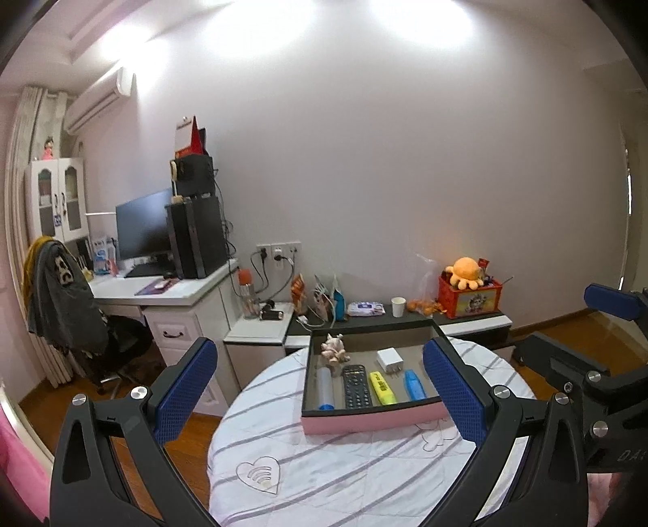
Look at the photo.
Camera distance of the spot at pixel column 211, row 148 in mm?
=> 1209 mm
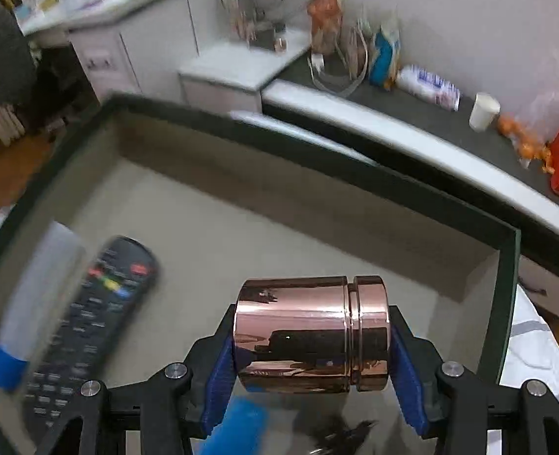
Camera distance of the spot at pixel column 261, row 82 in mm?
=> 735 mm
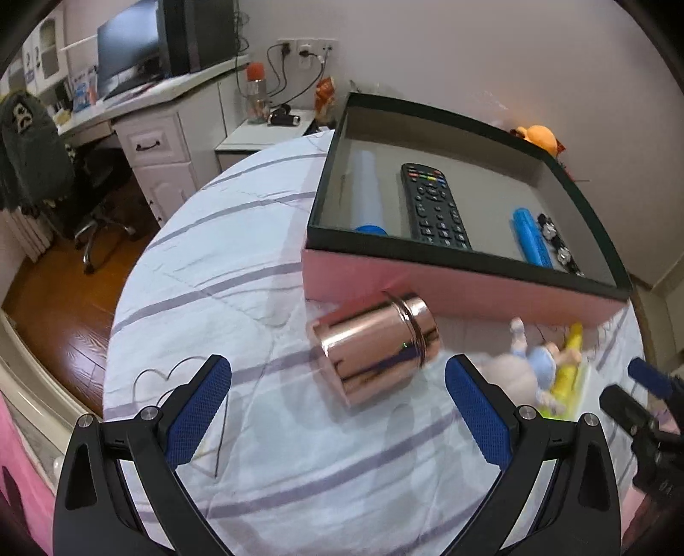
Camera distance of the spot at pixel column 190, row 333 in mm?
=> 137 mm
